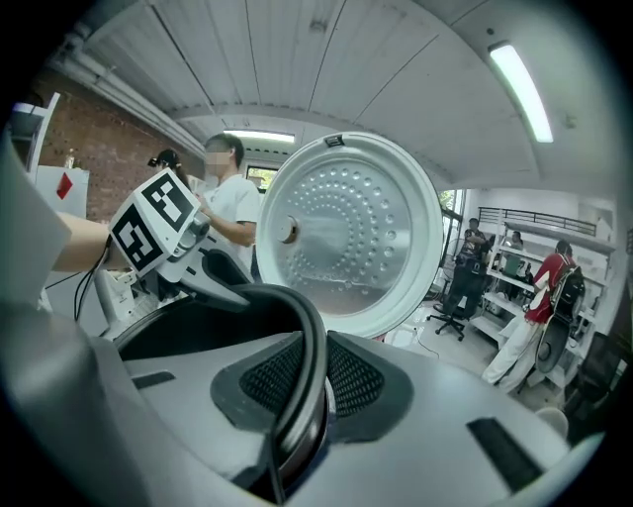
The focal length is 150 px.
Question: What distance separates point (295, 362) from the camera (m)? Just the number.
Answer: 0.093

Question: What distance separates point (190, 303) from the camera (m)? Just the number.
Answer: 0.151

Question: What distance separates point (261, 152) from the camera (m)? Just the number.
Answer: 3.261

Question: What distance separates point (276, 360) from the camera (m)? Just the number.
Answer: 0.074

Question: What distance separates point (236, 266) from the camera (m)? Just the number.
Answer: 0.216

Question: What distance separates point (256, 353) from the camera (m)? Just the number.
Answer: 0.072

